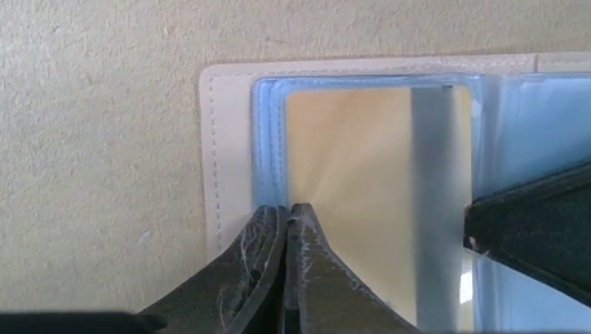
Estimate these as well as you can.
Is the camera more than 30 cm away from the surface at (395, 271)? Return a boolean.
=> False
Given the surface at (355, 297) and the surface at (229, 231), return the one farther from the camera.
=> The surface at (229, 231).
what is distance of the surface at (229, 161) to the camera
=> About 15.5 cm.
How much distance separates the camera from the surface at (84, 92)?
=> About 14.4 cm.
How much distance separates the camera from the surface at (310, 12)?
=> About 15.2 cm.
What's the distance to the surface at (381, 283) from the camera position?
=> About 16.8 cm.
